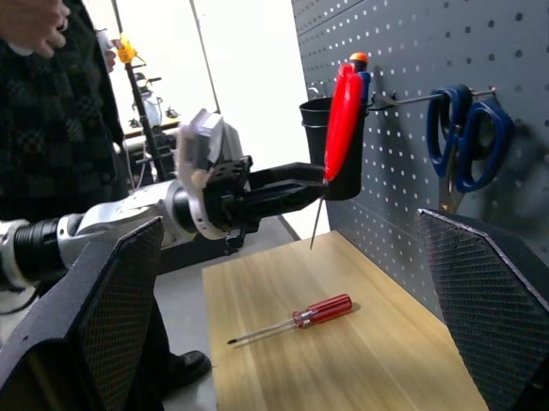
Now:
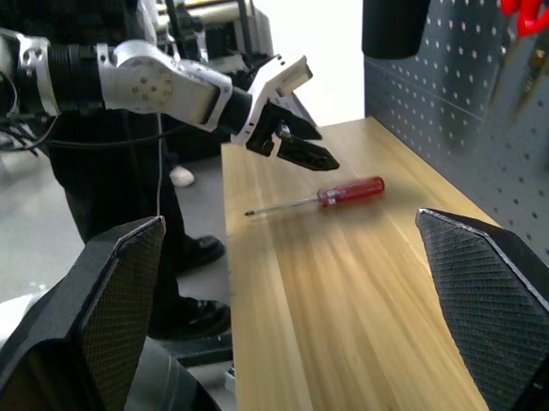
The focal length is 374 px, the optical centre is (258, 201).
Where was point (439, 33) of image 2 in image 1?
[375, 171]
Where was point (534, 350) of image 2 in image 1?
on the gripper
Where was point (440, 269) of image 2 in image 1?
on the gripper
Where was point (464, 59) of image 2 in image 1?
[398, 194]
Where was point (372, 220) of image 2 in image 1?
[343, 337]
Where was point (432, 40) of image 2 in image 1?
[372, 176]
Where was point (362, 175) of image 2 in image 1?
[331, 292]
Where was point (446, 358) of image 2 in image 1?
out of view
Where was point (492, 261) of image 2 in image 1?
on the gripper
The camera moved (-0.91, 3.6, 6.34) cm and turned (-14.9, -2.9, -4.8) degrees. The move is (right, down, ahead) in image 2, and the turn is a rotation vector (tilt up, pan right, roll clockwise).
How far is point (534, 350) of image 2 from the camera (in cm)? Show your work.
Same point in image 1: it moves with the camera, so can't triangulate
Depth ≈ 6.1 cm
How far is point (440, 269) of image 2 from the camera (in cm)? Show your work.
Same point in image 1: it moves with the camera, so can't triangulate
Depth ≈ 9.2 cm
